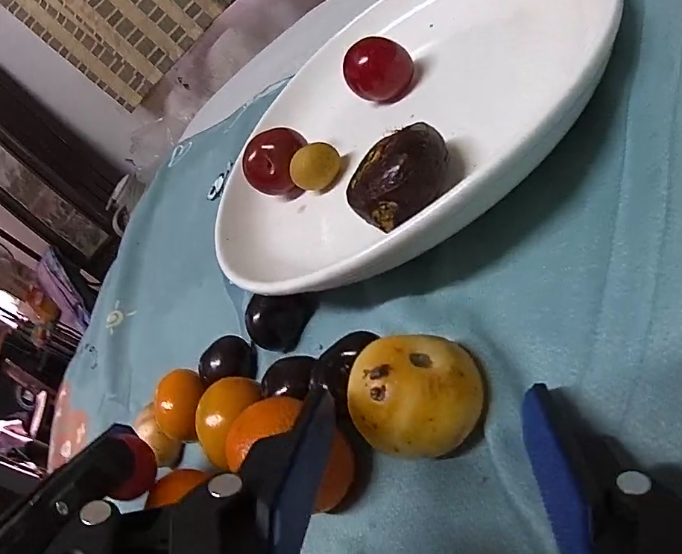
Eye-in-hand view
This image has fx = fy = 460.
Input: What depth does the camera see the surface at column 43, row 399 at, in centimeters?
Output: approximately 320.4cm
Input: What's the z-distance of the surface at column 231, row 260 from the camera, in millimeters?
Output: approximately 237mm
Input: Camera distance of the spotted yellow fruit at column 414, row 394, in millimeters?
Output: approximately 117mm
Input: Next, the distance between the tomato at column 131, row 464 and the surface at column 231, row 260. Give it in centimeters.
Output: approximately 11.5cm
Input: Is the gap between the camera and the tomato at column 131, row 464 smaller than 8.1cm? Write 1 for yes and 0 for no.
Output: 0
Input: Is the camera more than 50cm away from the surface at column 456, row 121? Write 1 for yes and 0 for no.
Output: 0
